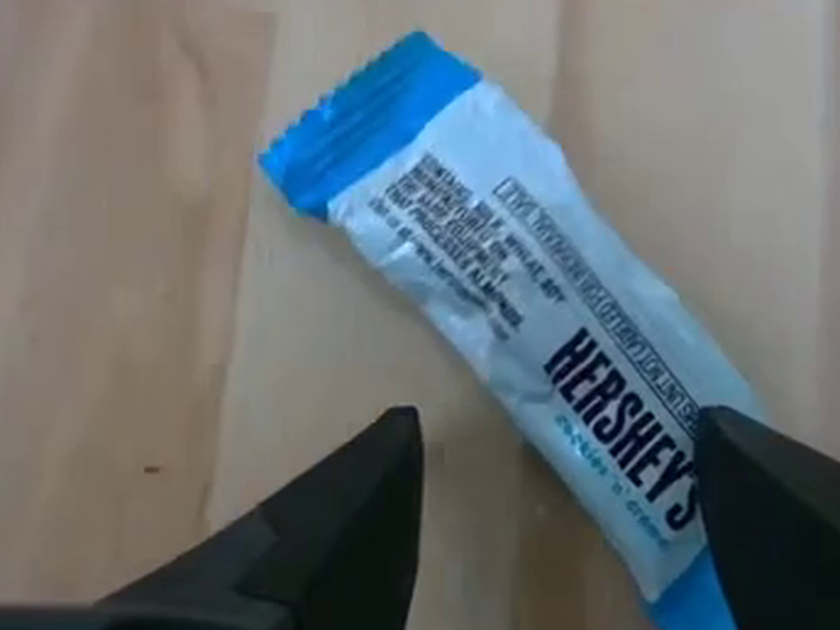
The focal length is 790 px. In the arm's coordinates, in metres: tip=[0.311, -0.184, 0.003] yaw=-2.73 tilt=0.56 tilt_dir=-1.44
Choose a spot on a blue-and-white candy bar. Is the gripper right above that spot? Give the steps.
Blue-and-white candy bar: at (521, 333)
Going straight down, the gripper lands at: (563, 441)
Gap right in the image ~ -0.007 m
Gap up in the image ~ 0.014 m
Image right, in the arm's axes = (cos(yaw), sin(yaw)) = (cos(-2.73), sin(-2.73)) = (-0.916, -0.400)
Image up, in the arm's axes = (-sin(yaw), cos(yaw)) = (0.400, -0.916)
Move = gap right * image right + gap up * image up = -0.007 * (-0.916, -0.400) + 0.014 * (0.400, -0.916) = (0.012, -0.010) m
Goal = tip + move = (0.311, -0.184) + (0.012, -0.010) = (0.323, -0.194) m
Distance to move = sqrt(0.012**2 + (-0.010)**2) = 0.016 m
Lined up (within 0.02 m)? 0.016 < 0.02, so yes
